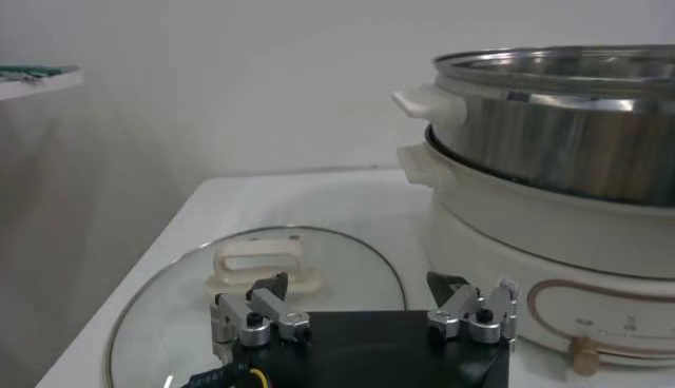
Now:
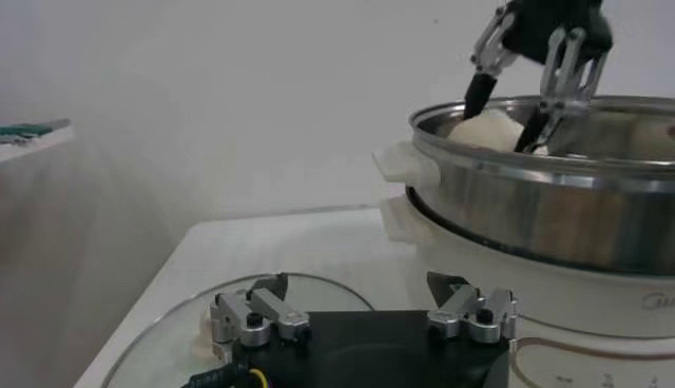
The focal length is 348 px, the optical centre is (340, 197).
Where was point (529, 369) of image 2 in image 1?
[548, 313]
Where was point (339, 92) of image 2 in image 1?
[354, 46]
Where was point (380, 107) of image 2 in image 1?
[396, 63]
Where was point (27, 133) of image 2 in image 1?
[37, 72]
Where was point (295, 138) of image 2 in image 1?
[308, 94]
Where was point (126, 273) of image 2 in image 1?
[136, 229]
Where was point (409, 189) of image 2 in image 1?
[429, 134]
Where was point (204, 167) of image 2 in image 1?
[214, 122]
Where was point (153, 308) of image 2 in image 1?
[165, 254]
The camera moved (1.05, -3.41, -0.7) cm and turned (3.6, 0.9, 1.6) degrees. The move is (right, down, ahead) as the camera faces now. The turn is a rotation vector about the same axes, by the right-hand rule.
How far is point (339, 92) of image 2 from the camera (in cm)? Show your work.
In image 1: (354, 46)
Lens distortion: small
Corrected for the turn = (354, 46) rotated by (-3.6, -0.9, -1.6) degrees = (344, 71)
Disparity in y = 71 - 92 = -21 px
Pixels from centre = 71 - 197 = -126 px
Depth = (focal length × move down - pixels from centre × move ahead) / disparity = (348 × (-3.41) - (-126) × (-0.7)) / (-21) = (-1186.68 - 88.2) / (-21) = -1274.88 / (-21) = 60.7 cm
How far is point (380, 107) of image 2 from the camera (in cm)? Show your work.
In image 1: (396, 63)
Lens distortion: small
Corrected for the turn = (396, 63) rotated by (-3.6, -0.9, -1.6) degrees = (386, 86)
Disparity in y = 86 - 107 = -21 px
Pixels from centre = 86 - 197 = -111 px
Depth = (focal length × move down - pixels from centre × move ahead) / disparity = (348 × (-3.41) - (-111) × (-0.7)) / (-21) = (-1186.68 - 77.7) / (-21) = -1264.38 / (-21) = 60.2 cm
